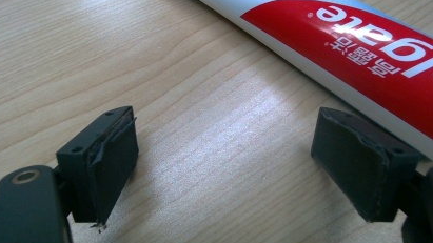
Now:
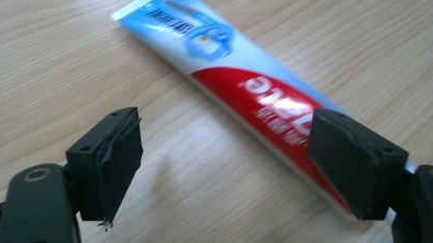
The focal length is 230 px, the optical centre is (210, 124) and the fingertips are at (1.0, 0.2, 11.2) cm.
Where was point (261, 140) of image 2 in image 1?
[329, 85]
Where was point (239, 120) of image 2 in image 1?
[302, 64]
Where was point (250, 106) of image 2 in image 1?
[324, 37]
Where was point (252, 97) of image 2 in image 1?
[326, 26]
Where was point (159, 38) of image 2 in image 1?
out of view
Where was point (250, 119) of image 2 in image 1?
[320, 57]
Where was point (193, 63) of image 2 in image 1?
[244, 2]
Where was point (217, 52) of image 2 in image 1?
out of view
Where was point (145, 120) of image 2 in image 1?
[182, 73]
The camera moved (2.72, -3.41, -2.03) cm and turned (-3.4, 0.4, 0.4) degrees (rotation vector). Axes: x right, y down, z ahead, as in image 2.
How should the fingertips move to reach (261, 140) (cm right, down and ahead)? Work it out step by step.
In image 1: (329, 85)
Lens distortion: small
With the camera's turn undone = (329, 85) rotated by (3.4, -0.4, -0.4) degrees = (328, 70)
Shift in y = 70 − 140 = -70 px
Pixels from centre = 70 − 124 = -54 px
Depth = (focal length × move down − pixels from centre × move ahead) / shift = (230 × (-3.41) − (-54) × (-2.03)) / (-70) = (-784.3 − 109.62) / (-70) = -893.92 / (-70) = 12.8 cm
Right of the camera = (x − centre x) × depth / focal length = (261 − 210) × 12.8 / 230 = 2.8 cm
Down from the camera = (y − centre y) × depth / focal length = (140 − 124) × 12.8 / 230 = 0.9 cm
Offset = (right, down, depth) − fingertips = (2.8, 0.9, 12.8) − (1.0, 0.2, 11.2) = (1.8, 0.7, 1.6) cm
Between the fingers? maybe
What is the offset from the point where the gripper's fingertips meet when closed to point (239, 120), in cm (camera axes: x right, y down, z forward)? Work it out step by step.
In image 1: (302, 64)
Lens distortion: small
With the camera's turn undone = (302, 64) rotated by (3.4, -0.4, -0.4) degrees = (301, 49)
Shift in y = 49 − 120 = -71 px
Pixels from centre = 49 − 124 = -75 px
Depth = (focal length × move down − pixels from centre × move ahead) / shift = (230 × (-3.41) − (-75) × (-2.03)) / (-71) = (-784.3 − 152.25) / (-71) = -936.55 / (-71) = 13.2 cm
Right of the camera = (x − centre x) × depth / focal length = (239 − 210) × 13.2 / 230 = 1.7 cm
Down from the camera = (y − centre y) × depth / focal length = (120 − 124) × 13.2 / 230 = -0.2 cm
Offset = (right, down, depth) − fingertips = (1.7, -0.2, 13.2) − (1.0, 0.2, 11.2) = (0.7, -0.4, 2.0) cm
Between the fingers? no
